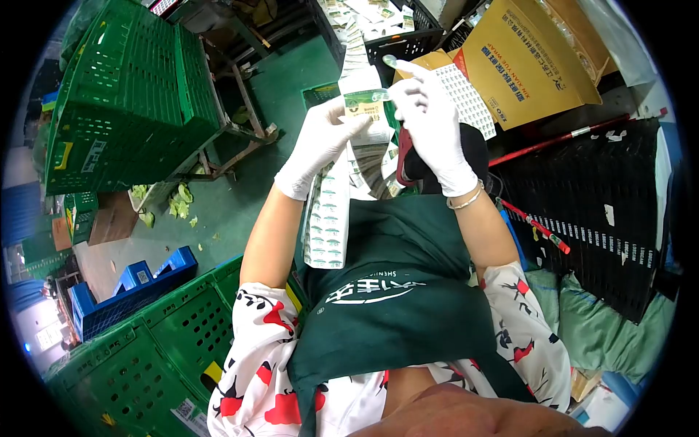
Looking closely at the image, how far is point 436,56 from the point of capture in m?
0.618

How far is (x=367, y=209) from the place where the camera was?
512 millimetres

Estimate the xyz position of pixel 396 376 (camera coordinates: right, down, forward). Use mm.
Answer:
(53, 166, 186)

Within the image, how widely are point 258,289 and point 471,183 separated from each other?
1.111ft

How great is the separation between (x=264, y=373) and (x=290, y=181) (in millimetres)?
234

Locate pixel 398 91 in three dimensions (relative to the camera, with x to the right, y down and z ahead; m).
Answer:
(0.065, -0.152, 0.236)

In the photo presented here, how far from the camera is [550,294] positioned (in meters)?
0.707

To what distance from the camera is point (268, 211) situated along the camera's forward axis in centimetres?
30.3

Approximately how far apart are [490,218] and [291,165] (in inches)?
11.20

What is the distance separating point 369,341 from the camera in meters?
0.203

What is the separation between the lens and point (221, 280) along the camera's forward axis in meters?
0.442

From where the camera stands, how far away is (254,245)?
32.0 centimetres

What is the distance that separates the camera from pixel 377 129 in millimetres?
294

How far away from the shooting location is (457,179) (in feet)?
0.826

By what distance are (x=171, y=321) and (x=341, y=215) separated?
34.0 cm

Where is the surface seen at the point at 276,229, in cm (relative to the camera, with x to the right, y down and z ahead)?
(-9.6, 1.7, 30.6)
